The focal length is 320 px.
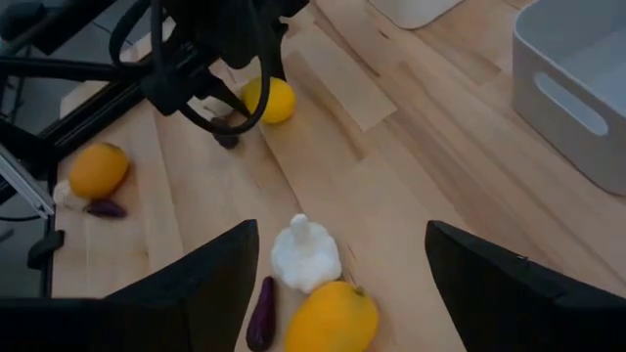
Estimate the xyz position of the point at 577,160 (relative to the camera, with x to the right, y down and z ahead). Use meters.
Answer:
(0.191, -0.013, 0.231)

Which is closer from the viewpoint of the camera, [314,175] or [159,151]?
[314,175]

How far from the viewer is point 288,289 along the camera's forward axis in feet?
0.924

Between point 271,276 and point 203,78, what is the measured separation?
19.2 cm

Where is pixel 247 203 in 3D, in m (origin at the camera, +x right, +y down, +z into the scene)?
(-0.072, 0.027, 0.341)

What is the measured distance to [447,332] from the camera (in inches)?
8.79

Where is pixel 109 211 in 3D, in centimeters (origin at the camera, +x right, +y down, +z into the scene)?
(-26.6, 4.3, 40.8)

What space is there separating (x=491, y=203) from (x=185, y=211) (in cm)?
31.5

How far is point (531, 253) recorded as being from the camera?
225 mm

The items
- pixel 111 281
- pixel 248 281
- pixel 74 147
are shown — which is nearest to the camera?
pixel 248 281

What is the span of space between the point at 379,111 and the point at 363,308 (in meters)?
0.196

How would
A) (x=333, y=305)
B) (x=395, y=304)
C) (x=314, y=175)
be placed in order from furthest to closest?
(x=314, y=175), (x=395, y=304), (x=333, y=305)

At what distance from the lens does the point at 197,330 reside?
2.48 inches

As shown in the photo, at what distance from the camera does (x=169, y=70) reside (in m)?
0.282

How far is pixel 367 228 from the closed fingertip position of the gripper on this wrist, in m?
0.176

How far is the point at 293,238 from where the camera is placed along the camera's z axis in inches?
9.43

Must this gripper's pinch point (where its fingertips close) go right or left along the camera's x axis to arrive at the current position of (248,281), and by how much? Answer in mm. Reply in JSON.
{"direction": "left", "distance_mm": 30}

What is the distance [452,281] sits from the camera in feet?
0.296

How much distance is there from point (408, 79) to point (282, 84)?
0.443ft

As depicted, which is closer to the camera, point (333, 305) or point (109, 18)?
point (333, 305)

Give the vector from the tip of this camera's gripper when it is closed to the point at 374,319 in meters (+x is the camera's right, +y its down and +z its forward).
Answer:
(0.030, 0.079, 0.112)

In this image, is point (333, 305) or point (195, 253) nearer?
point (195, 253)

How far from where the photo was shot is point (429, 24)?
35.5 centimetres

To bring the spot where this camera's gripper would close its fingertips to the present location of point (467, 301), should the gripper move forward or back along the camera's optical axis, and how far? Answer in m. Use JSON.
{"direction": "back", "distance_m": 0.026}

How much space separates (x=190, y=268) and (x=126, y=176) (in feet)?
1.450

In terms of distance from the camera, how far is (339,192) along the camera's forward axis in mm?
305

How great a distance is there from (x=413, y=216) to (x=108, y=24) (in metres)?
0.857
